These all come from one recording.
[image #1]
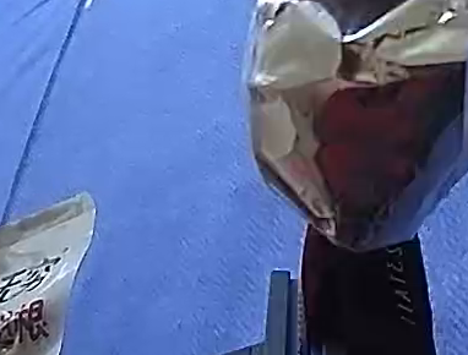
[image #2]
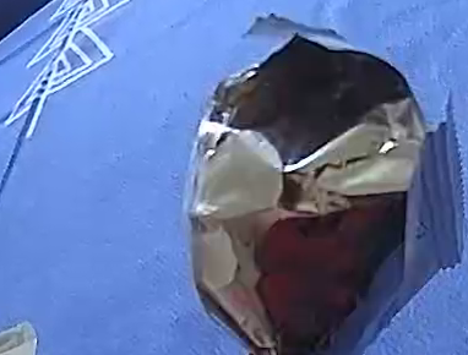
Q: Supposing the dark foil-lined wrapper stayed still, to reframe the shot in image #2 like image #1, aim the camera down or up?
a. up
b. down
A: b
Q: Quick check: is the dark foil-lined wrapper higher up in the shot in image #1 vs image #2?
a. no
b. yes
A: b
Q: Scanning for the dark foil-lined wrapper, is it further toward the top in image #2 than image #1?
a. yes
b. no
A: b
